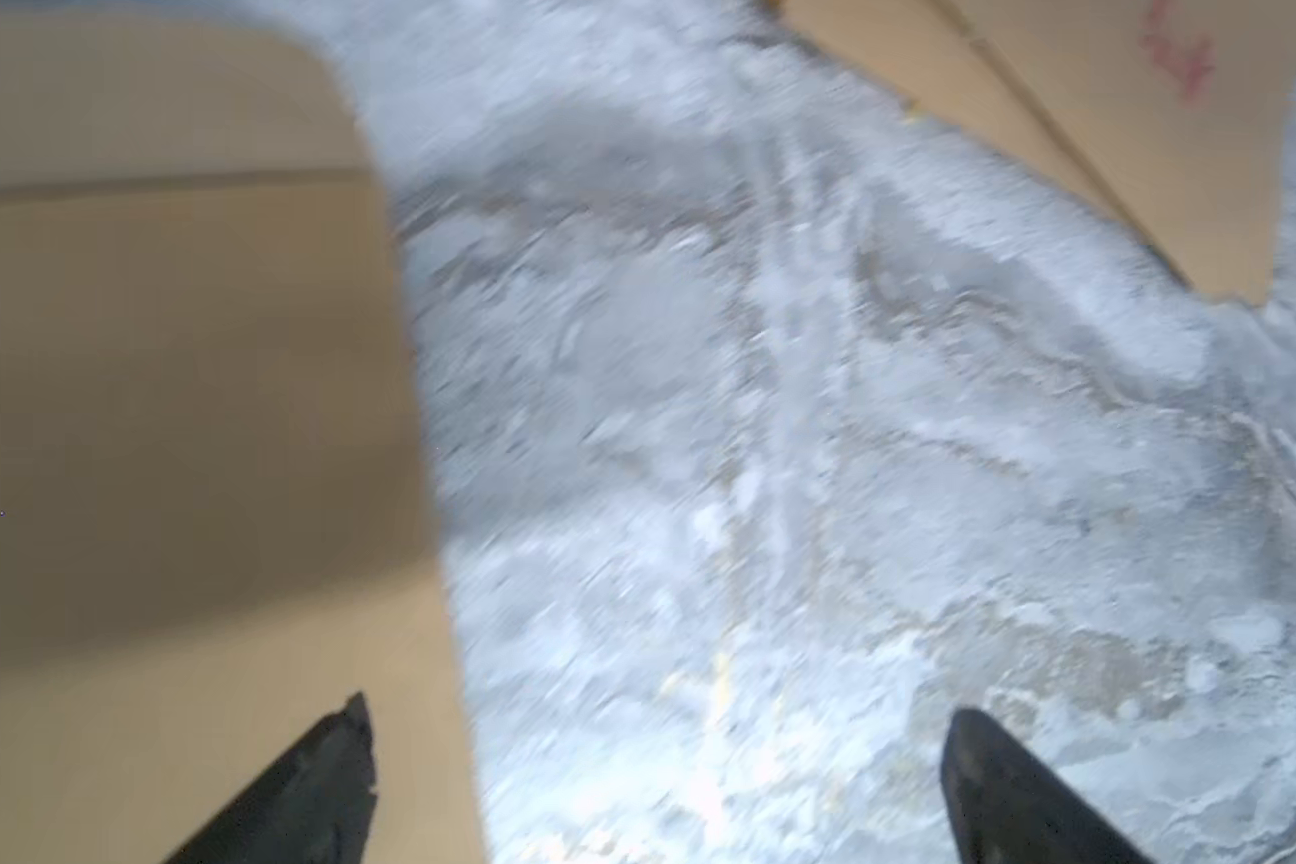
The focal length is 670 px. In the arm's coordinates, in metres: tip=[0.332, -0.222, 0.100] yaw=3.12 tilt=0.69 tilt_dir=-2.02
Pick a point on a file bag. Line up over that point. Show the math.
File bag: pixel (54, 429)
Where the gripper would land: (555, 630)
Gap right in the image ≈ -0.110 m
Gap up in the image ≈ 0.048 m
Image right, in the arm's axes = (cos(yaw), sin(yaw)) = (cos(3.12), sin(3.12)) = (-1.000, 0.022)
Image up, in the arm's axes = (-sin(yaw), cos(yaw)) = (-0.022, -1.000)
Move = gap right × image right + gap up × image up = -0.110 × (-1.000, 0.022) + 0.048 × (-0.022, -1.000) = (0.109, -0.050) m
Target = tip + move = (0.332, -0.222) + (0.109, -0.050) = (0.441, -0.272) m
Length of the move = √(0.109² + (-0.050)²) = 0.120 m
Lined up before moving (within 0.02 m)? 0.120 ≥ 0.02, so no
